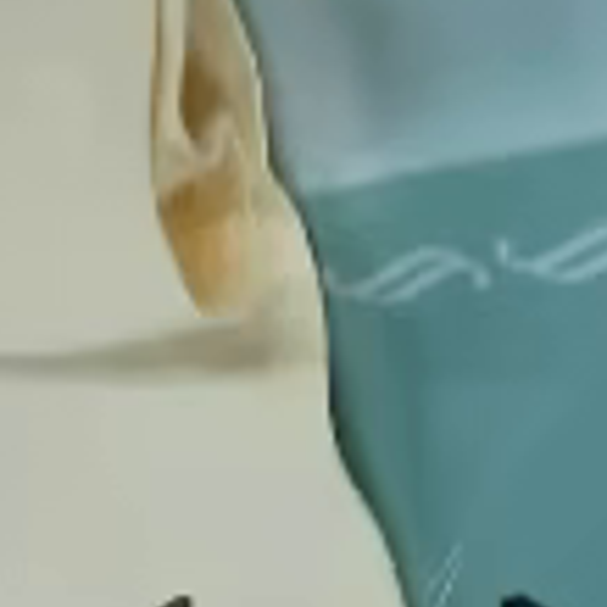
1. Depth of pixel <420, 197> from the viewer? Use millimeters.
About 235 mm from the camera.
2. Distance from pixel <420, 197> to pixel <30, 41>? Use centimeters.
Roughly 8.7 cm.
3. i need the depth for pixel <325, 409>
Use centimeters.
About 26.4 cm from the camera.
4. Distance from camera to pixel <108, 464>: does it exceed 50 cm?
nope
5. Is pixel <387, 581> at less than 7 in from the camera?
nope
